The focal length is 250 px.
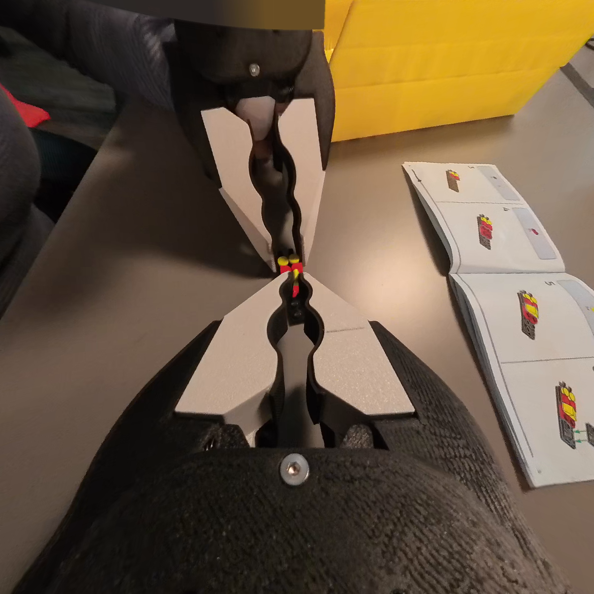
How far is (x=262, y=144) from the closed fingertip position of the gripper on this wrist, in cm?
11.2

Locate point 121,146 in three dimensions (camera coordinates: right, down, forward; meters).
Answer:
(-0.159, -0.137, 0.227)

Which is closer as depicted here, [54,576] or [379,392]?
[54,576]

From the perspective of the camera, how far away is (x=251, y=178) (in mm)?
155

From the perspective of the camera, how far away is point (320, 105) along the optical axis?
0.495 feet

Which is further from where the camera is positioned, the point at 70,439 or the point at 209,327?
the point at 70,439

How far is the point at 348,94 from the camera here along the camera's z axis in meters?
0.212

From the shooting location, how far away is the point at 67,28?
0.228 meters

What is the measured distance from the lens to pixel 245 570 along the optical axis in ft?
0.127

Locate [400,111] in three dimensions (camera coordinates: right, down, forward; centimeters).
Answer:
(10.3, -18.4, 24.7)

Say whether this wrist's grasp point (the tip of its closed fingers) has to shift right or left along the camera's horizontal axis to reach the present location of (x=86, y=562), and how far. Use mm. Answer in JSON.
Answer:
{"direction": "left", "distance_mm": 33}

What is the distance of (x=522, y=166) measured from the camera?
0.267 metres

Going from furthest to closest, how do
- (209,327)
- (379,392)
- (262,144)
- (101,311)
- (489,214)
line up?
(489,214) → (262,144) → (101,311) → (209,327) → (379,392)

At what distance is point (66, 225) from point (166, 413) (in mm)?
201

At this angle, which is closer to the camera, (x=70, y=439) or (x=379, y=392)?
(x=379, y=392)

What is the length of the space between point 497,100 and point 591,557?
39.0 centimetres

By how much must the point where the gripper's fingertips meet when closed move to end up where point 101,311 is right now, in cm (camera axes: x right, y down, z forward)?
(-12.5, 2.3, 0.7)

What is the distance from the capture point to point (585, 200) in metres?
0.252

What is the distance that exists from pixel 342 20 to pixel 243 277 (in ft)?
1.240

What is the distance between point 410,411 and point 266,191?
205 millimetres

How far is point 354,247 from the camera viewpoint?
20.1cm

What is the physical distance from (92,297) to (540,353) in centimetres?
29.8

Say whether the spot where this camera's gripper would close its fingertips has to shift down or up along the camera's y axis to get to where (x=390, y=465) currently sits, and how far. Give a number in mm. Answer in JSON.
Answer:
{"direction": "down", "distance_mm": 48}

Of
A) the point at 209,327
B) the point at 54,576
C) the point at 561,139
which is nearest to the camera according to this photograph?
the point at 54,576

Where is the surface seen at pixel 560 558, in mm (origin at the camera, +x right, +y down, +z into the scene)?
(133, 133, 126)

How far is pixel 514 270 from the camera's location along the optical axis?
0.199 metres

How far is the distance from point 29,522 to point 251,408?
141mm
